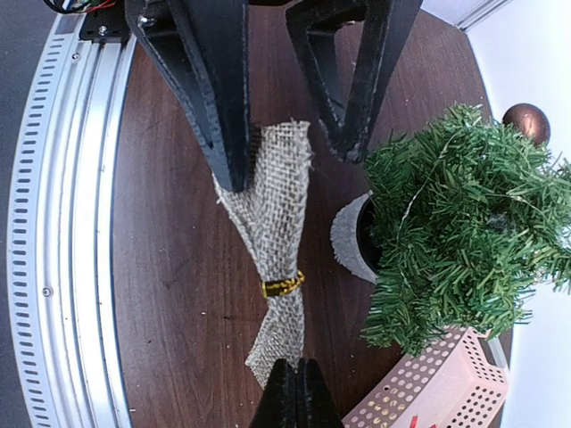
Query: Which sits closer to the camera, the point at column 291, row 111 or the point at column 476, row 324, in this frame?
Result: point at column 476, row 324
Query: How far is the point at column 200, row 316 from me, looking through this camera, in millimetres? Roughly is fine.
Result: 295
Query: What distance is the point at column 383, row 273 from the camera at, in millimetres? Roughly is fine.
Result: 235
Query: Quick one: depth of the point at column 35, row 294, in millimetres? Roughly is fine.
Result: 230
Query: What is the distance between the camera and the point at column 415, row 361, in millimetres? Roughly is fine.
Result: 344
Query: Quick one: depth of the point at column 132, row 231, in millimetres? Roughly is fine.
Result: 282
